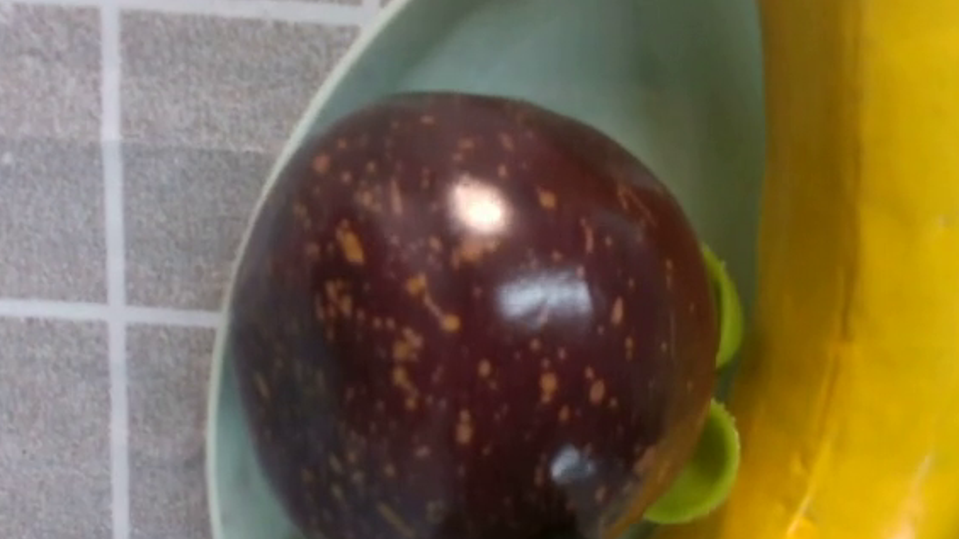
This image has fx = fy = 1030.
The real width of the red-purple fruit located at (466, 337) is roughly 62 millimeters.
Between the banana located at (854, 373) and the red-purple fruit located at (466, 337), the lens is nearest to the red-purple fruit.
